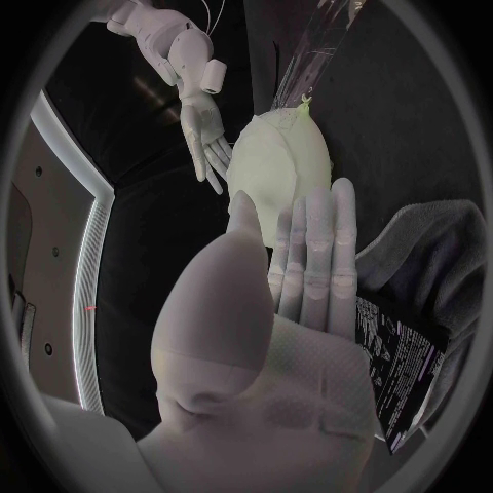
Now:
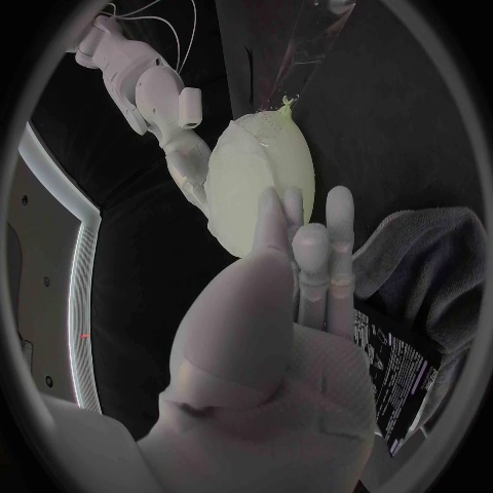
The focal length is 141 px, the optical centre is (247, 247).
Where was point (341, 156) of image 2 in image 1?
[361, 152]
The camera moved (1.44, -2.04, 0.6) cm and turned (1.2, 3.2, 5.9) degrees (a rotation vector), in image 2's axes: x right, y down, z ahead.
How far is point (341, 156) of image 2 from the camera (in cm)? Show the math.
Match in image 1: (361, 152)
Lens distortion: too large to triangulate
Depth ~ 12.5 cm
